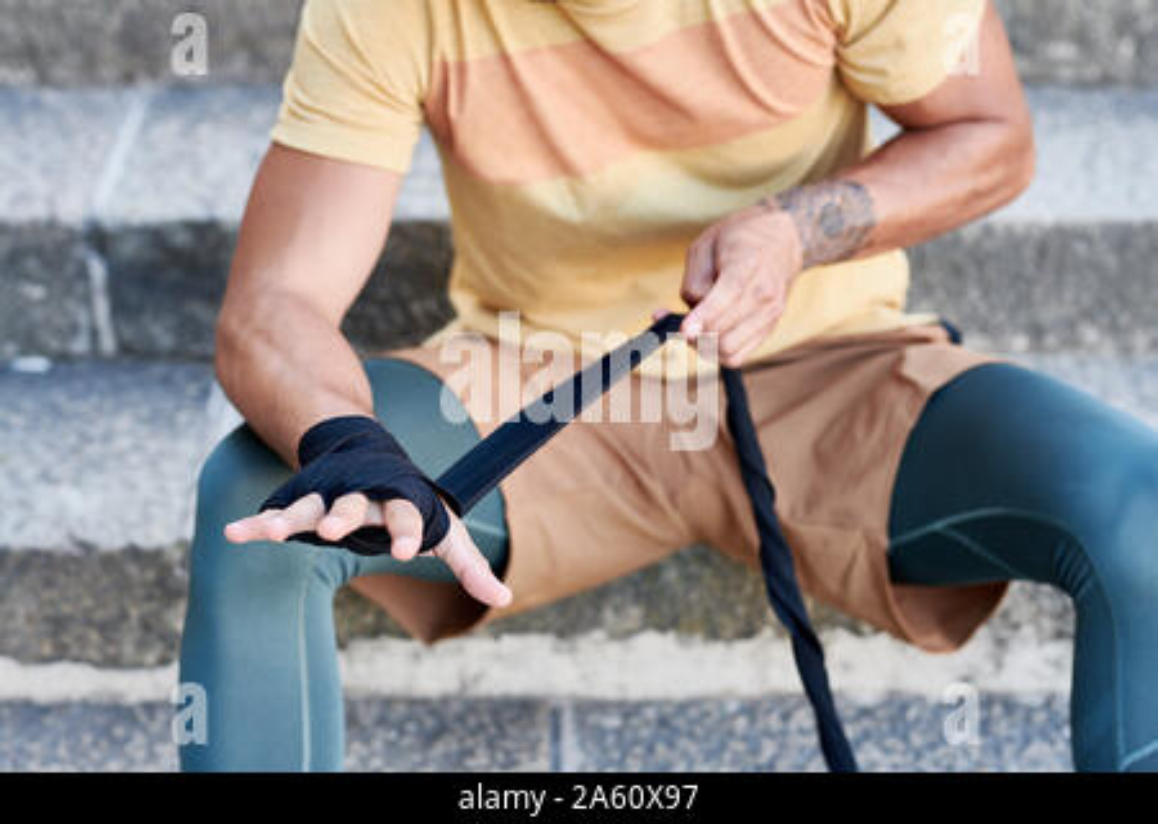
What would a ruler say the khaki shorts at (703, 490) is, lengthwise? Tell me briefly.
I'd say 0.47 m.
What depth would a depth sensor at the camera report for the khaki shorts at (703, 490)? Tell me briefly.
Its depth is about 1.45 m.
